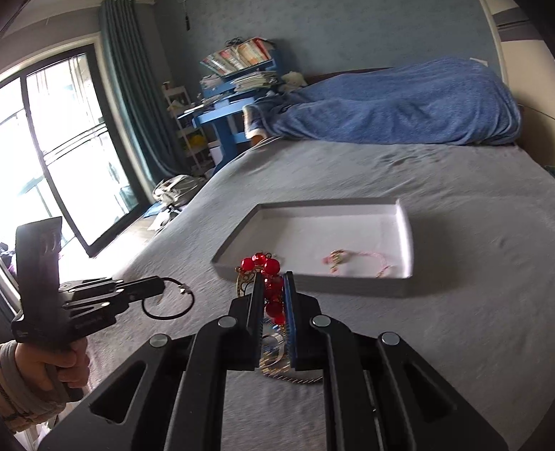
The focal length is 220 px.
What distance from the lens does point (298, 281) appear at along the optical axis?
27.5cm

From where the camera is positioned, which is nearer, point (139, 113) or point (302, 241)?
point (302, 241)

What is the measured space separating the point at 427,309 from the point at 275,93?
158.0 cm

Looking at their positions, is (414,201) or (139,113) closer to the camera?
(414,201)

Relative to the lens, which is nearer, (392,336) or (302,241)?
(392,336)

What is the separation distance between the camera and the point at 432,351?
0.159m

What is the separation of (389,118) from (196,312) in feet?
3.084

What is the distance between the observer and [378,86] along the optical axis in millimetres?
853

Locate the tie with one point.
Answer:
(169,299)

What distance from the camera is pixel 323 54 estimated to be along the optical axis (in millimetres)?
1288

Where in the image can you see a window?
(60, 163)

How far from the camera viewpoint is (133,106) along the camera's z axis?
1.404m

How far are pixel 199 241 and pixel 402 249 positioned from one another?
0.399 m

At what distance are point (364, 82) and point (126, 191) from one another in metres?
2.132

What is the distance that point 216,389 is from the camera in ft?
0.147

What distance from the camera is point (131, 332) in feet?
0.901

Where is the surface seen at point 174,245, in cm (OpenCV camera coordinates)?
(-23.9, 4.5, 47.1)

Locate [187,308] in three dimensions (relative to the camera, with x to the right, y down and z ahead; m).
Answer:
(-0.140, 0.130, 0.308)

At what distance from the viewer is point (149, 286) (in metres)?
0.184
